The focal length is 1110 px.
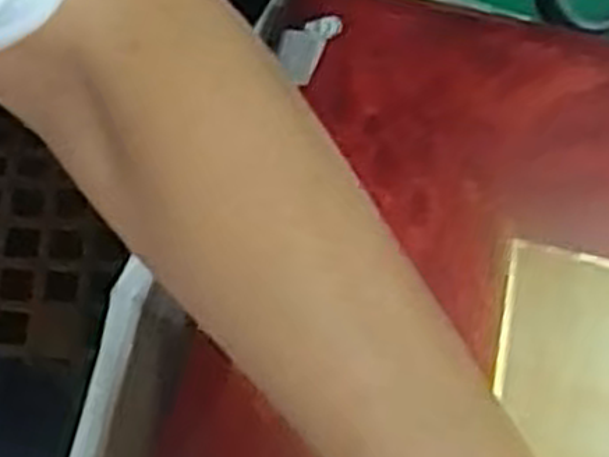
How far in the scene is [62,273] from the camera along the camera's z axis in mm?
1104

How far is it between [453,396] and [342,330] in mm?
32

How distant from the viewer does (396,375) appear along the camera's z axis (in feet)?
0.882

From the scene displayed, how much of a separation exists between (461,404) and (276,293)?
0.053 metres

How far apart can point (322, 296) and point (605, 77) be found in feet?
0.741

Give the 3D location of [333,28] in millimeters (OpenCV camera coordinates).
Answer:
(12, -80, 438)

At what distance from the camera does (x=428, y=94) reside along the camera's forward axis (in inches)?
16.85

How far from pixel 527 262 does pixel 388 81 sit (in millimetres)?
87

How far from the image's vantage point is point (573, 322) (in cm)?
40.0

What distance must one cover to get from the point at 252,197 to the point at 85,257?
86.8 cm

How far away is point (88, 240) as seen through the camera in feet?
3.625

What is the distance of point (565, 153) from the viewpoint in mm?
427

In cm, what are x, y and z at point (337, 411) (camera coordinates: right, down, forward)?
(0.8, 4.3, 26.8)

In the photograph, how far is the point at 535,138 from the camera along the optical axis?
0.429 m

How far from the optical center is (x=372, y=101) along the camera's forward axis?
1.393 feet

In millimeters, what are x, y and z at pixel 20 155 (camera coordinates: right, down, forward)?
(-291, -75, 1125)

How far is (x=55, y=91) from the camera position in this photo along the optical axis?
0.280 metres
